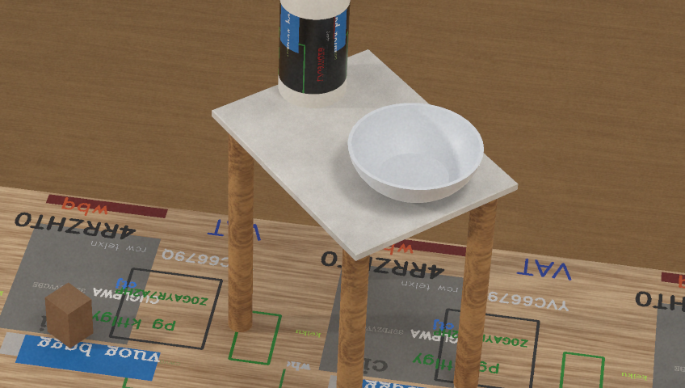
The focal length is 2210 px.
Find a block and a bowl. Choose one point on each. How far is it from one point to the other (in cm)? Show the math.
Block: pixel (69, 315), depth ~ 195.8 cm
Bowl: pixel (415, 151), depth ~ 182.2 cm
Difference across the image ~ 33.4 cm
Depth difference = 195.8 - 182.2 = 13.6 cm
Distance = sqrt(difference across the image**2 + depth difference**2) = sqrt(33.4**2 + 13.6**2) = 36.1 cm
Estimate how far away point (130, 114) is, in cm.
345.3
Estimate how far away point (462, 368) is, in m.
1.943
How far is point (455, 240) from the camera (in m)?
3.256
